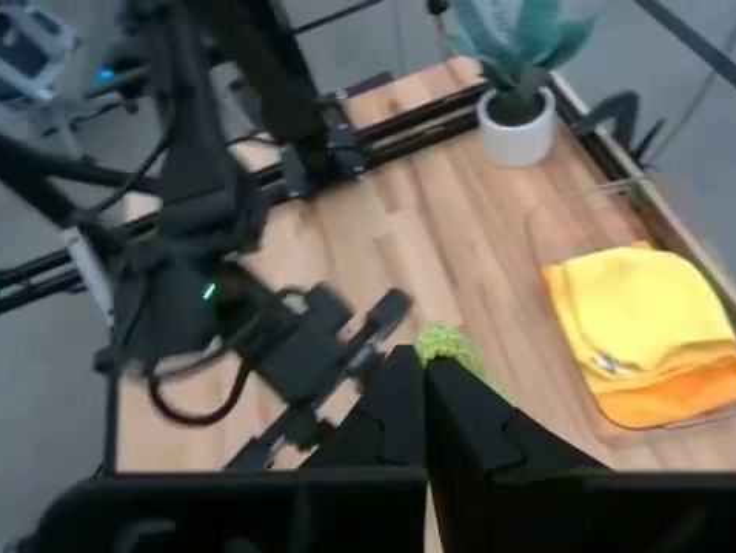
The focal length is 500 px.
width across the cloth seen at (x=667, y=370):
6.0 inches.
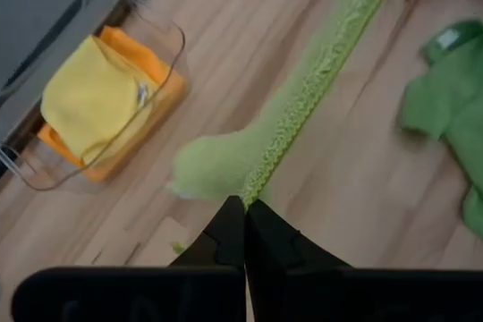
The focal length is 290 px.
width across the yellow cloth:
5.4 inches.
